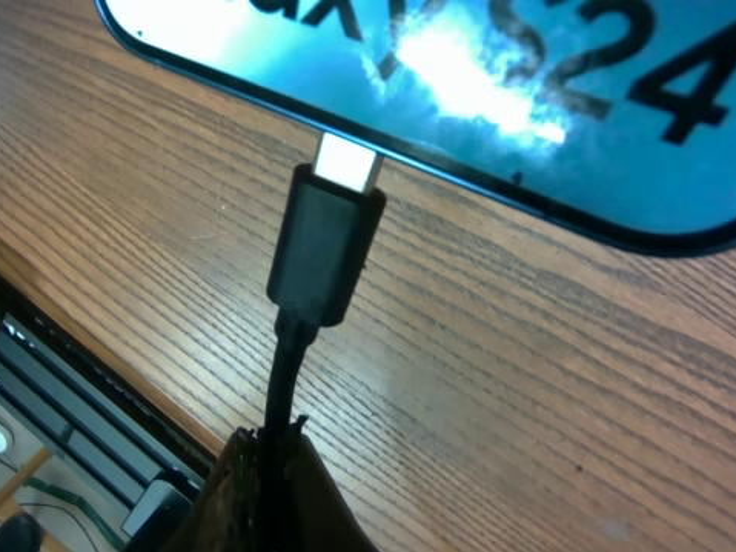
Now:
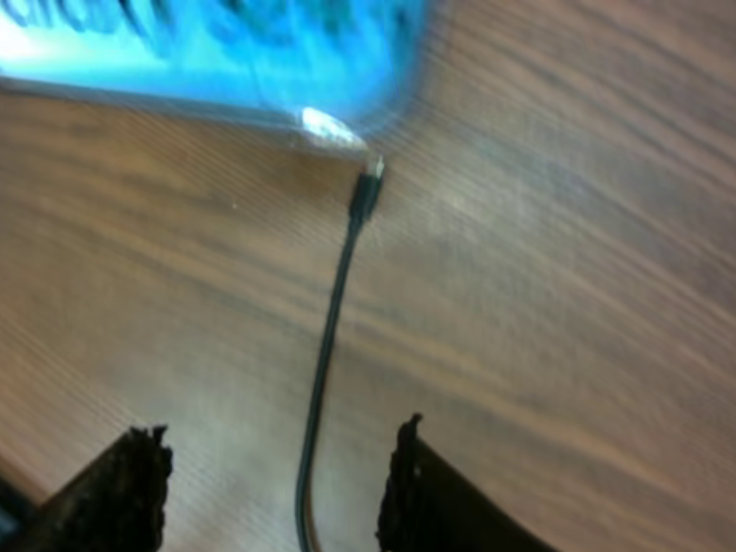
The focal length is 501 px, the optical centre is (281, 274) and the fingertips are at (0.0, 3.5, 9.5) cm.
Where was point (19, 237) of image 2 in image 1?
[79, 91]
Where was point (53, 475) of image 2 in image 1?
[118, 335]
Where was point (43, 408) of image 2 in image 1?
[108, 269]
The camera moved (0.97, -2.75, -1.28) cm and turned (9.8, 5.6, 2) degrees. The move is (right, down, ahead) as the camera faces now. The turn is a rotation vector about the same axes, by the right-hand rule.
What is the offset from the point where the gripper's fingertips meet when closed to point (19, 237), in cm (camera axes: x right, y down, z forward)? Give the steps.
Same point in image 1: (79, 91)
Lens distortion: small
With the camera's turn undone = (79, 91) rotated by (-9.8, -5.6, -2) degrees = (26, 185)
Disparity in y = 185 - 237 = -52 px
Pixels from centre = 185 - 274 = -89 px
Depth = (focal length * move down - pixels from centre * move ahead) / disparity = (501 * (-2.75) - (-89) * (-1.28)) / (-52) = (-1377.75 - 113.92) / (-52) = -1491.67 / (-52) = 28.7 cm
Right of the camera ≈ -15.2 cm
Down from the camera ≈ -2.1 cm
Offset = (right, down, depth) - fingertips = (-15.2, -2.1, 28.7) - (0.0, 3.5, 9.5) = (-15.2, -5.6, 19.2) cm
Between the fingers? no
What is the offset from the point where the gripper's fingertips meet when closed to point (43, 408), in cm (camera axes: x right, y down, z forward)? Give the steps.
Same point in image 1: (108, 269)
Lens distortion: small
With the camera's turn undone = (108, 269) rotated by (-9.8, -5.6, -2) degrees = (49, 364)
Disparity in y = 364 - 408 = -44 px
Pixels from centre = 364 - 274 = 90 px
Depth = (focal length * move down - pixels from centre * move ahead) / disparity = (501 * (-2.75) - 90 * (-1.28)) / (-44) = (-1377.75 - (-115.2)) / (-44) = -1262.55 / (-44) = 28.7 cm
Right of the camera = (x - centre x) * depth / focal length = (43 - 281) * 28.7 / 501 = -13.6 cm
Down from the camera = (y - centre y) * depth / focal length = (408 - 274) * 28.7 / 501 = 7.7 cm
Offset = (right, down, depth) - fingertips = (-13.6, 7.7, 28.7) - (0.0, 3.5, 9.5) = (-13.6, 4.2, 19.2) cm
Between the fingers? no
